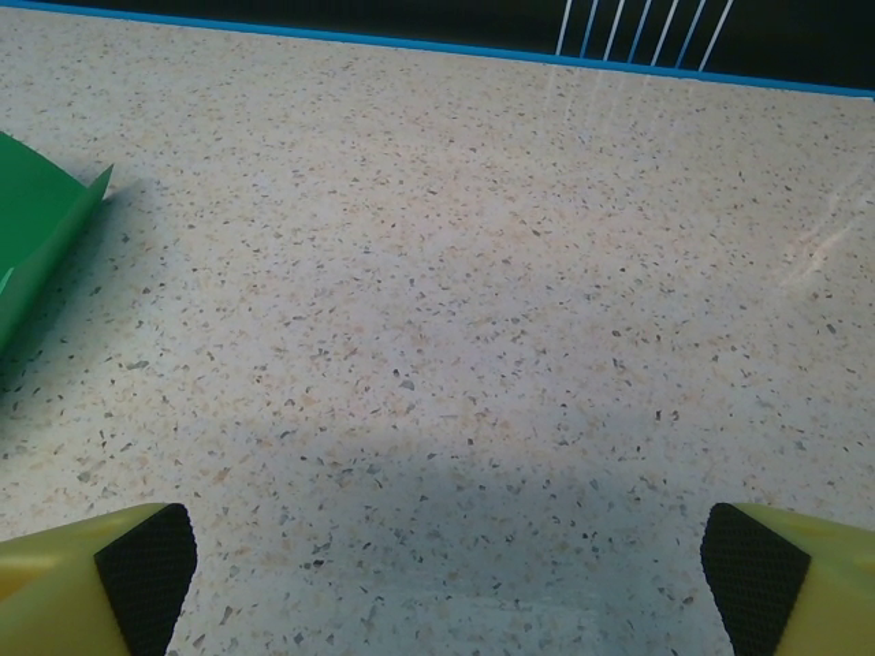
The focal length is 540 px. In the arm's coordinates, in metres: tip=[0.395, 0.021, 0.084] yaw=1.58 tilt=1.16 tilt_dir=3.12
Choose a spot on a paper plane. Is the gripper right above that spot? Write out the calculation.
Paper plane: at (34, 233)
Where the gripper would land: (426, 627)
Error right in the picture ≈ -0.160 m
Error up in the picture ≈ 0.133 m
Picture right, in the arm's axes = (cos(yaw), sin(yaw)) = (cos(1.58), sin(1.58)) = (-0.009, 1.000)
Picture up, in the arm's axes = (-sin(yaw), cos(yaw)) = (-1.000, -0.009)
Move = error right × picture right + error up × picture up = -0.160 × (-0.009, 1.000) + 0.133 × (-1.000, -0.009) = (-0.132, -0.161) m
New position = tip + move = (0.395, 0.021) + (-0.132, -0.161) = (0.263, -0.140) m
Distance to move = √((-0.132)² + (-0.161)²) = 0.208 m
Lined up (within 0.02 m)? 0.208 ≥ 0.02, so no
